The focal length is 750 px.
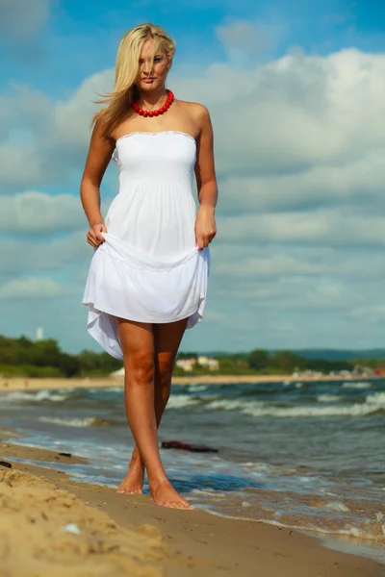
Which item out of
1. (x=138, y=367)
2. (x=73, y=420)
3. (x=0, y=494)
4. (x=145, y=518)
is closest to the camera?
(x=0, y=494)

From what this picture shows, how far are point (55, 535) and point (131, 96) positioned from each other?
2.35 metres

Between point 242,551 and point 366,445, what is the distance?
25.0 feet

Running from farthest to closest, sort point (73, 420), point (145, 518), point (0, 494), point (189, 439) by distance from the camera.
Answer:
point (73, 420) > point (189, 439) > point (145, 518) > point (0, 494)

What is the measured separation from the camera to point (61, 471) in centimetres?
501

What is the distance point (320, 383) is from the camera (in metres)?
54.0

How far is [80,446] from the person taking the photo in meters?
8.30

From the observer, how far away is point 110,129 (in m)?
3.72

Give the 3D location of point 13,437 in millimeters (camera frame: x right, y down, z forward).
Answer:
(-2101, 1750, 8836)

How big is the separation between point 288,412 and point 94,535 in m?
18.3

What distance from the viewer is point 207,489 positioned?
4.66 metres

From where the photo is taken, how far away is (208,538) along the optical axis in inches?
99.1

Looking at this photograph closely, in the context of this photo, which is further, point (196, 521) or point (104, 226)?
point (104, 226)

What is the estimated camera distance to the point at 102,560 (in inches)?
73.5

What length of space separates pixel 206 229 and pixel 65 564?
2.10 m

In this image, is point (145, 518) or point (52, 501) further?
point (145, 518)

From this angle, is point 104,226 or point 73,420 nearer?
point 104,226

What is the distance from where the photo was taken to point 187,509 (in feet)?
10.6

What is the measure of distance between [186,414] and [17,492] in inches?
693

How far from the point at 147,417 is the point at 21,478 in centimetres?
69

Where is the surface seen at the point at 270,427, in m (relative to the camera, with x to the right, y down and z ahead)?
(1.49, 2.64, 14.23)

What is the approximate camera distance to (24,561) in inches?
70.2

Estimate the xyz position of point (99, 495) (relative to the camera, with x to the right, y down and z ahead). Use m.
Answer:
(-0.40, 0.90, 3.25)
